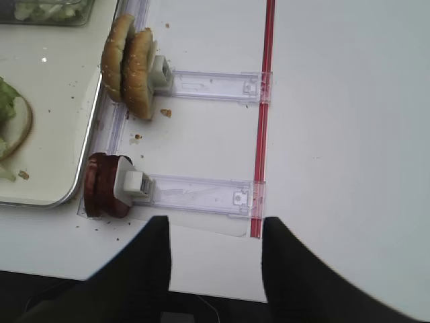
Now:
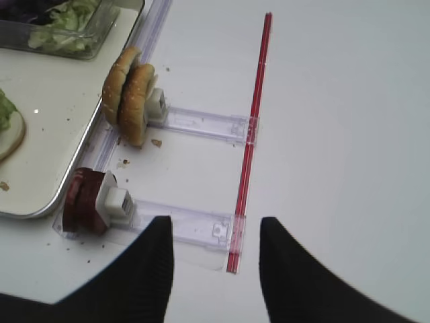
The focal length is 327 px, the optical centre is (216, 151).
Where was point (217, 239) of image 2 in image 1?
[238, 206]
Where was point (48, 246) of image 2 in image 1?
[77, 228]
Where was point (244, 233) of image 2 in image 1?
[264, 198]
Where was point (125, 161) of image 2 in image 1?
[137, 136]
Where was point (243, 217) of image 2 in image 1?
[263, 182]
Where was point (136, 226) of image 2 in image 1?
[157, 202]
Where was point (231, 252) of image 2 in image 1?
[253, 218]
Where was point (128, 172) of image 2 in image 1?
[142, 147]
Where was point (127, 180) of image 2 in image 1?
[142, 156]
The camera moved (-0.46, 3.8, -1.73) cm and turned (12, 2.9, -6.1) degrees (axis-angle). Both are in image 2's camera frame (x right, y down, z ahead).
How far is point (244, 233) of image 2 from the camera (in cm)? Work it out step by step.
Same point in image 1: (264, 198)
Lens distortion: small
With the camera's turn undone = (264, 198) rotated by (-12, -2.9, 6.1) degrees = (240, 275)
Parallax in y = 275 - 233 = 42 px
Pixels from centre = 275 - 151 = 124 px
Depth = (focal length · move down - pixels from centre · move ahead) / parallax = (327 · 3.8 - 124 · (-1.73)) / 42 = (1242.6 - (-214.52)) / 42 = 1457.12 / 42 = 34.7 cm
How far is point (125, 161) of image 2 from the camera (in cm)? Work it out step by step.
Same point in image 1: (137, 136)
Lens distortion: small
With the camera's turn undone = (137, 136) rotated by (-12, -2.9, 6.1) degrees = (117, 196)
Parallax in y = 196 - 161 = 35 px
Pixels from centre = 196 - 151 = 45 px
Depth = (focal length · move down - pixels from centre · move ahead) / parallax = (327 · 3.8 - 45 · (-1.73)) / 35 = (1242.6 - (-77.85)) / 35 = 1320.45 / 35 = 37.7 cm
